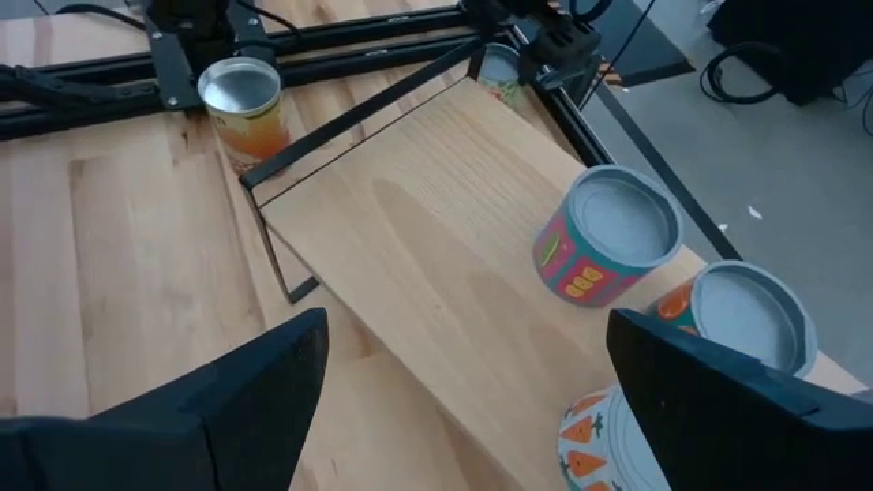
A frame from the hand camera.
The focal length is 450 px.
If the shelf board near (408, 259) were picked up and set down at the pink-sided can near (609, 235), it would have traveled across the image to the right.
The shelf board near (408, 259) is placed, relative to the carrot-labelled can near (599, 423), to the left in this shot.
Sliding the shelf board near (408, 259) over to the carrot-labelled can near (599, 423) would move it in the image in this vertical direction: down.
Vertical direction in the photo, the carrot-labelled can near (599, 423) to the pink-sided can near (609, 235): up.
